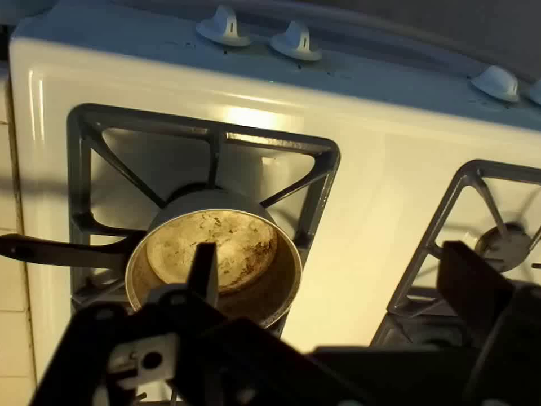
the stove @ <357, 214> depth estimate (inches)	19
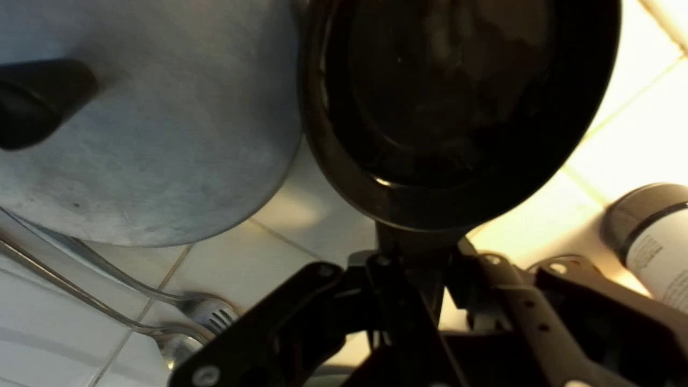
the bench @ <645, 136> depth estimate (inches)	7
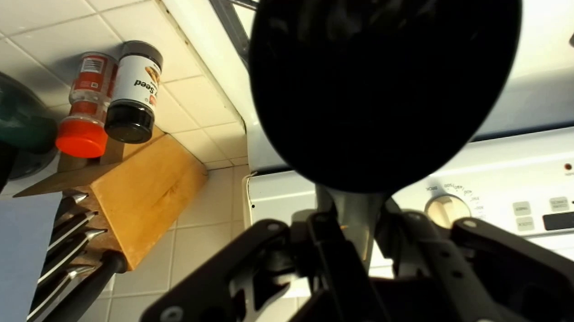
the spot at pixel <209, 149> depth estimate (inches)	24
